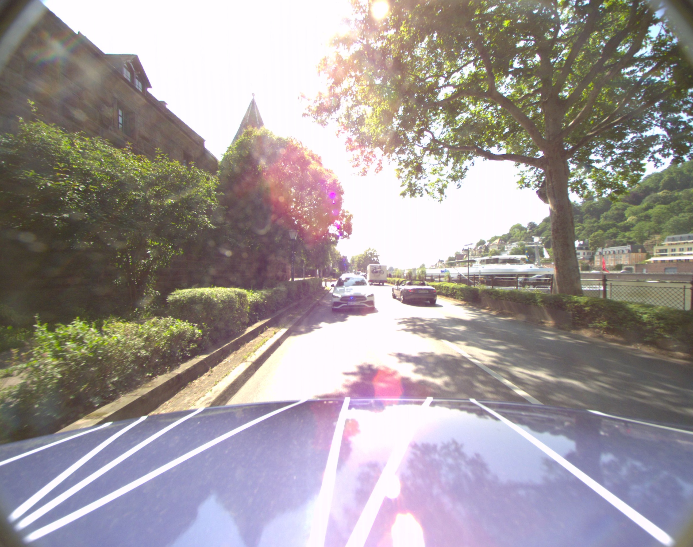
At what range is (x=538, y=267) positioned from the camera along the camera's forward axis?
99.4 feet

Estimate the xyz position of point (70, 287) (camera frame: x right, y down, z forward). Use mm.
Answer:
(-8857, 353, 7787)

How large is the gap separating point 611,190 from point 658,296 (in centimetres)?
978

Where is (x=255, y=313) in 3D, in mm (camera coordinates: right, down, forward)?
(-2491, 1005, 6597)

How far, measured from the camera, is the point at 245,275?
70.4 feet

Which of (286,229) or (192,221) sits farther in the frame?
(286,229)

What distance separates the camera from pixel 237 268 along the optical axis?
65.1 ft

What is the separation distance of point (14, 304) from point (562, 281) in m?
15.8

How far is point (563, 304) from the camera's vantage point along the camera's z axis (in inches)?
276

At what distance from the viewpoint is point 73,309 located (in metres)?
7.43

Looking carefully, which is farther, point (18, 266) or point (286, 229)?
point (286, 229)

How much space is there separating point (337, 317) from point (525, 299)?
675cm

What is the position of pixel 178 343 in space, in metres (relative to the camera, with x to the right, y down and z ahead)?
(-2.29, 0.91, 3.28)

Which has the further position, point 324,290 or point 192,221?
point 324,290

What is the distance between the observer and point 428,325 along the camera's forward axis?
7.61 meters

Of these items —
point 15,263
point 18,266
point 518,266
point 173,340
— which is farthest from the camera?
point 518,266

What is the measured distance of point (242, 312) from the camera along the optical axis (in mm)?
5174

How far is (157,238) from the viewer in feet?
24.2

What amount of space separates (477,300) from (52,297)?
629 inches

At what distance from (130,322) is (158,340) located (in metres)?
6.13

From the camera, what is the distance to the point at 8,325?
202 inches

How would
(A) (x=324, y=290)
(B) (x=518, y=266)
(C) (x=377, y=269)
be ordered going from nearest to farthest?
(A) (x=324, y=290) < (C) (x=377, y=269) < (B) (x=518, y=266)

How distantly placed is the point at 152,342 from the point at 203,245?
5762 mm
